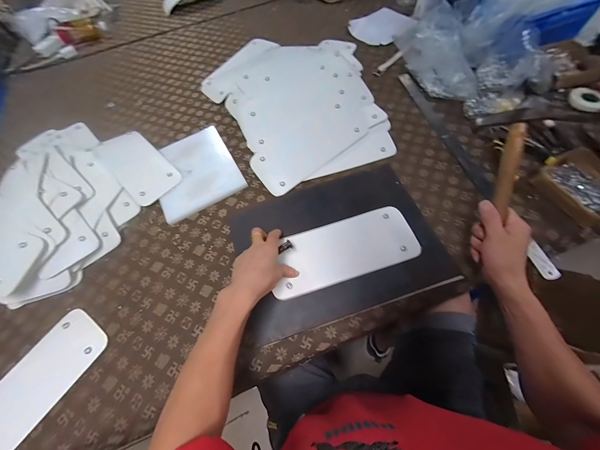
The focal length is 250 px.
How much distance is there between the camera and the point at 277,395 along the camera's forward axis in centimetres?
52.9

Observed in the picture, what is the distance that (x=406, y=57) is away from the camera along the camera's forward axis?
27.22 inches

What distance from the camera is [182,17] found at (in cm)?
102.5

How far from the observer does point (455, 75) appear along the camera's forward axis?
2.101 ft

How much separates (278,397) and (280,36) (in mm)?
1131

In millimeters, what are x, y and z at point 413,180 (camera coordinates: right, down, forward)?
(262, -103, 582)

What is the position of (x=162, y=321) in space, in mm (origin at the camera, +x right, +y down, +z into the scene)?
(-262, 185, 483)

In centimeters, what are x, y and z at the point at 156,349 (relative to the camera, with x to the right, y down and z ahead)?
(-26.3, 22.7, 46.3)

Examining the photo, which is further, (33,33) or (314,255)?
(33,33)

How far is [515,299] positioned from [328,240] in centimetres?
31.6

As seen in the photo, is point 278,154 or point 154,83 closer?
point 278,154

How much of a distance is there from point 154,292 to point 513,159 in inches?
26.76

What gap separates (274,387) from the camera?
0.53m

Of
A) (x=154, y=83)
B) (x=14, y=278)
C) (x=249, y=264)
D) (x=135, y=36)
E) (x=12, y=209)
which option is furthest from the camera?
(x=135, y=36)

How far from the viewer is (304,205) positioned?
23.11 inches

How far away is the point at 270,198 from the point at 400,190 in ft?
0.97

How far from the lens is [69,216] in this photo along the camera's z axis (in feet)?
1.78

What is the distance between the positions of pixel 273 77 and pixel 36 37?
108.8 cm

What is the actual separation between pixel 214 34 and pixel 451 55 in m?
0.81

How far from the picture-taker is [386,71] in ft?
2.47

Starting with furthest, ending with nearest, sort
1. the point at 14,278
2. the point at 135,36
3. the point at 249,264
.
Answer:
the point at 135,36 > the point at 14,278 > the point at 249,264

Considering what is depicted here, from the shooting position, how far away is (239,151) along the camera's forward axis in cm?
67.1

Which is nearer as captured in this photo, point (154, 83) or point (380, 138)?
point (380, 138)
